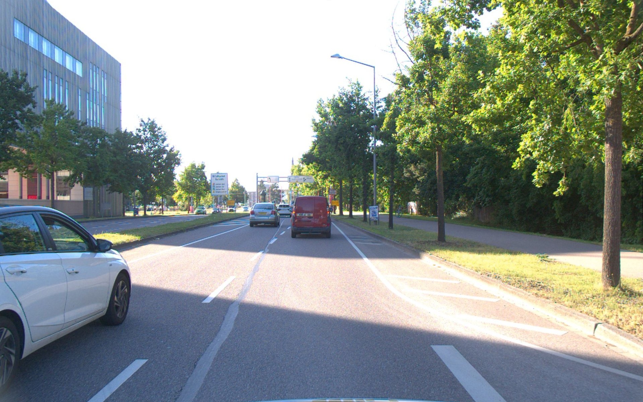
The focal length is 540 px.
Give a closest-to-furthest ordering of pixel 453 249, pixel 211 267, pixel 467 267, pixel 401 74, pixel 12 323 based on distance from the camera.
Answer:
pixel 12 323
pixel 467 267
pixel 211 267
pixel 453 249
pixel 401 74

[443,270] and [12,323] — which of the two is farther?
[443,270]

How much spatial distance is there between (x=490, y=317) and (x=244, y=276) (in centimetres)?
547

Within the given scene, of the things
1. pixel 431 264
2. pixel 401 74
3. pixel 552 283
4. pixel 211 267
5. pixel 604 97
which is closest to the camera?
pixel 604 97

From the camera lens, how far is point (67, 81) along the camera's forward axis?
2628 inches

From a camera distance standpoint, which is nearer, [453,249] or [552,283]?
[552,283]

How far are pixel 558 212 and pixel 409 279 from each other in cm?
1463

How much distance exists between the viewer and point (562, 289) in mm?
8662

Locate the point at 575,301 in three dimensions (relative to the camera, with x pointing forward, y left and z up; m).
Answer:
(7.64, -3.52, -1.39)

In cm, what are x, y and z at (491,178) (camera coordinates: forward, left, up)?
(2904, -884, 98)

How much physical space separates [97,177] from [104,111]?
26.6m

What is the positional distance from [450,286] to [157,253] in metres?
9.46

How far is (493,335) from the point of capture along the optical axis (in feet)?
21.1

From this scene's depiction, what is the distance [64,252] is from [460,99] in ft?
46.5

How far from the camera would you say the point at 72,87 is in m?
68.2

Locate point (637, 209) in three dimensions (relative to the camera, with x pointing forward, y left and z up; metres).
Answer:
(20.92, -12.03, -0.42)

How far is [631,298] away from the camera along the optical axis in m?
8.28

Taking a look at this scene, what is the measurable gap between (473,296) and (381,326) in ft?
8.87

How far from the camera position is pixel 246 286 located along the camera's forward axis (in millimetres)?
9941

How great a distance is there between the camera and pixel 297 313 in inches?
301

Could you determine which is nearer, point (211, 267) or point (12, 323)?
point (12, 323)

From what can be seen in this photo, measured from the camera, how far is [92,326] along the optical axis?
5.76 m

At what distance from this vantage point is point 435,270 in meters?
12.5
